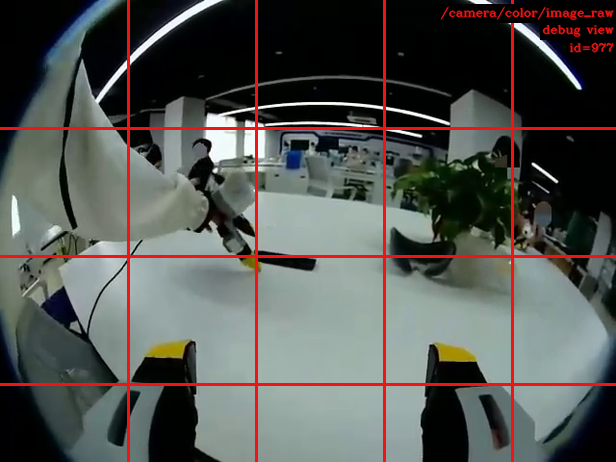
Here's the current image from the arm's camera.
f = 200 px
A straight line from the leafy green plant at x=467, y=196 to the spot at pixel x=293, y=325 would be 43.9 cm long.
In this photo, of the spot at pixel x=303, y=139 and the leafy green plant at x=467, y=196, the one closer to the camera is the leafy green plant at x=467, y=196.
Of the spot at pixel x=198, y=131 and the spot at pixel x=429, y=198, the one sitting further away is the spot at pixel x=198, y=131.
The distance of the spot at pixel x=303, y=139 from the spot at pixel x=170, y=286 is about 566.2 cm.
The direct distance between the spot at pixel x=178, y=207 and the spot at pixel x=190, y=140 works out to 413.4 cm.
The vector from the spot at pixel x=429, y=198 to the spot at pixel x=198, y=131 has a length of 449.2 cm.
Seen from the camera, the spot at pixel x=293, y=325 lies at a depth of 29.1 cm.
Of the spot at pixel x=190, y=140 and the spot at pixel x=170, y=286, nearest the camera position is the spot at pixel x=170, y=286.
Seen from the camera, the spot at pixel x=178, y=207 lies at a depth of 26.5 cm.
